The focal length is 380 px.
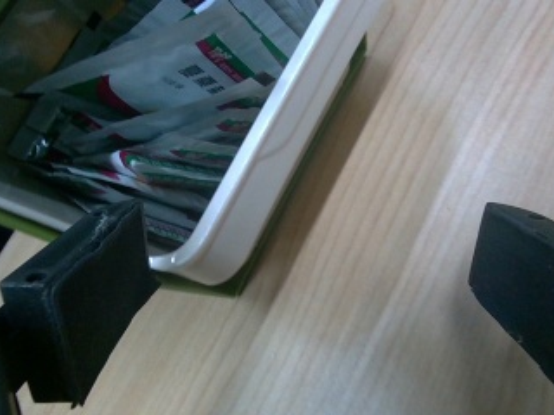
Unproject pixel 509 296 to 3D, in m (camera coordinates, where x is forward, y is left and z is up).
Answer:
(0.084, -0.052, -0.020)

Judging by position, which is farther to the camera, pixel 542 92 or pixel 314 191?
pixel 314 191

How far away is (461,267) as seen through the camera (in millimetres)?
122

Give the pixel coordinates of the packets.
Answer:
(168, 78)

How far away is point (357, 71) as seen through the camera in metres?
0.189

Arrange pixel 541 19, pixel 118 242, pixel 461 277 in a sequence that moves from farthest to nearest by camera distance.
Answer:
pixel 541 19 > pixel 461 277 > pixel 118 242

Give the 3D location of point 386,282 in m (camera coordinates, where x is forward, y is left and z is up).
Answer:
(0.135, -0.039, -0.027)

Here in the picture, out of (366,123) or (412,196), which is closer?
(412,196)

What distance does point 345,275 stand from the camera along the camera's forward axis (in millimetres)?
146

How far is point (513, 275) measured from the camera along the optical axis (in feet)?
0.272

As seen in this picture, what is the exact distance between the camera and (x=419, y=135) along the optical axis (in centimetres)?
15.3

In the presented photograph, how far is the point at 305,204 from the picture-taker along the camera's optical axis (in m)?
0.174

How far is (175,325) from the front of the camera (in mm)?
192

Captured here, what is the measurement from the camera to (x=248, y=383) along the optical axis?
0.499 feet

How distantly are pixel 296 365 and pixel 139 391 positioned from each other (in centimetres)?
9.6

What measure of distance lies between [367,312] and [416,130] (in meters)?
0.076

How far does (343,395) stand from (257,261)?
70mm
